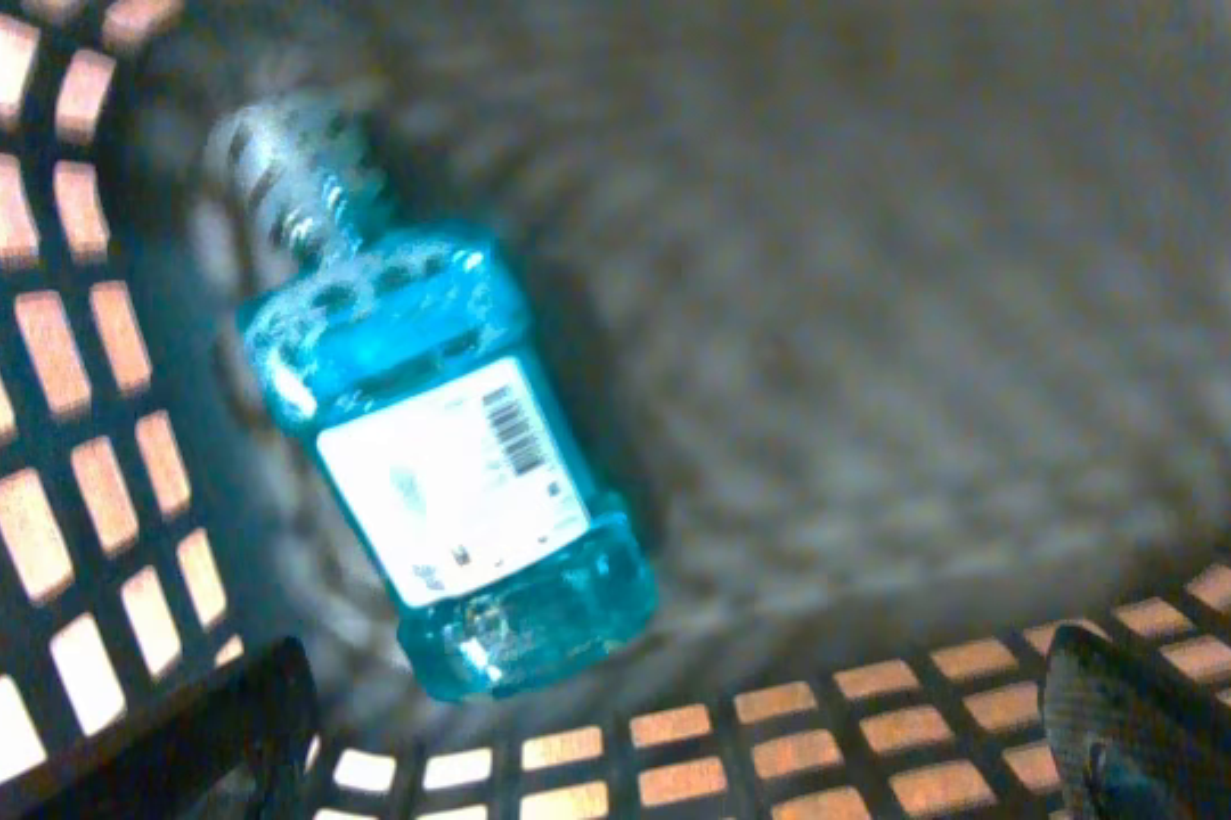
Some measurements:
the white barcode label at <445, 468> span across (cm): 6
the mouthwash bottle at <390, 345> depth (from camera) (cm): 20
